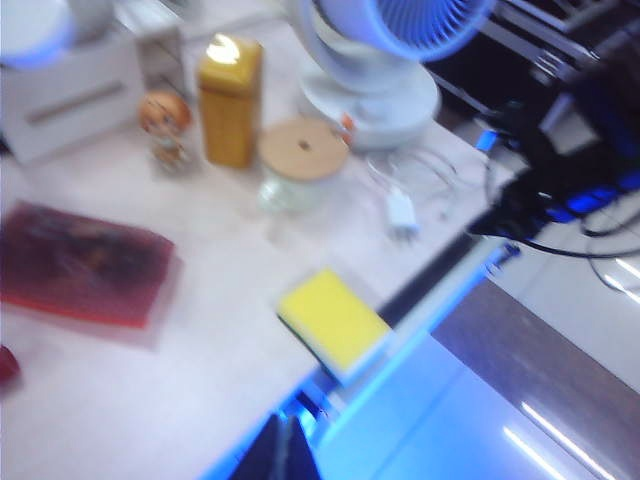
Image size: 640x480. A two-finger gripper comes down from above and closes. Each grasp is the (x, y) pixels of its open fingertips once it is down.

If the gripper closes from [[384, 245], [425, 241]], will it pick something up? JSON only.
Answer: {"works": false, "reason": "slips"}

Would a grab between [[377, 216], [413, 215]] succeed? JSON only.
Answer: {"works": true}

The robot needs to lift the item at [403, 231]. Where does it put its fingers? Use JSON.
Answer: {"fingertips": [[375, 216], [415, 214]]}

